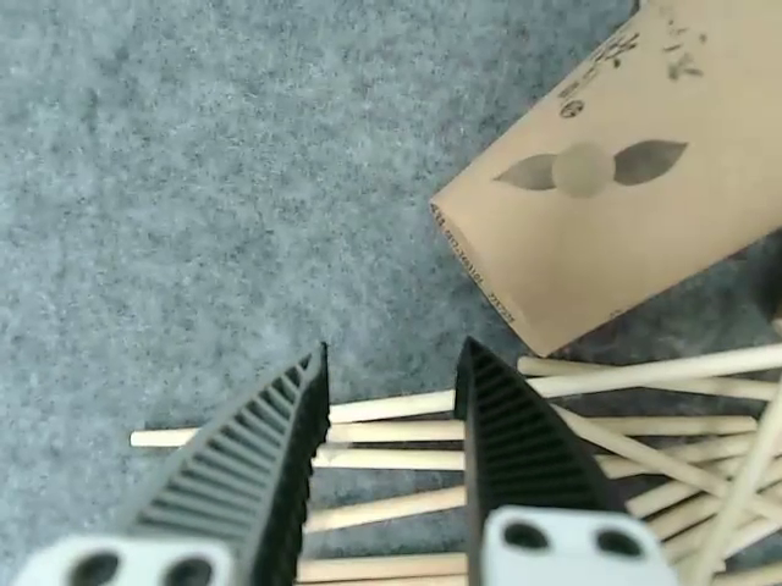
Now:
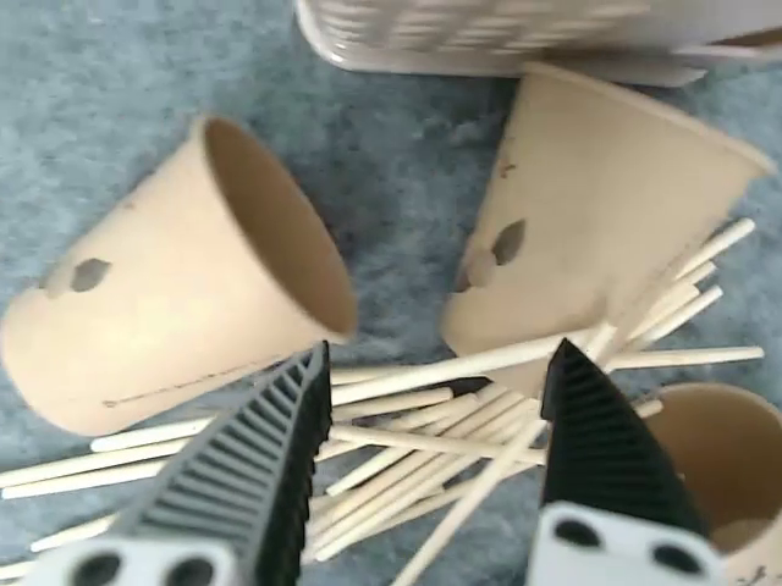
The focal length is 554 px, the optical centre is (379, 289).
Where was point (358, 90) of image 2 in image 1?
hidden
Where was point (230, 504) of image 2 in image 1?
on the gripper
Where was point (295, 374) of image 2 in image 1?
on the gripper
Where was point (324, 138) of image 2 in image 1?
hidden
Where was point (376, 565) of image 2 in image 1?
out of view
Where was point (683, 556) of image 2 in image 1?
on the gripper
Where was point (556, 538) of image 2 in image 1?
on the gripper
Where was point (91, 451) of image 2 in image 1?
hidden
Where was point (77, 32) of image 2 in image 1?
out of view
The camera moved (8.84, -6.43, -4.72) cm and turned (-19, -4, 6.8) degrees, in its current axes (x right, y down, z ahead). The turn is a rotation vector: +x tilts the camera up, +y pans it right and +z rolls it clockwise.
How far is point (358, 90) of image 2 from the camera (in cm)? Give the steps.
Same point in image 1: hidden, so can't triangulate
Depth ~ 17.3 cm
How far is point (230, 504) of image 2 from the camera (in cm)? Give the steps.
Same point in image 1: it moves with the camera, so can't triangulate
Depth ~ 8.4 cm
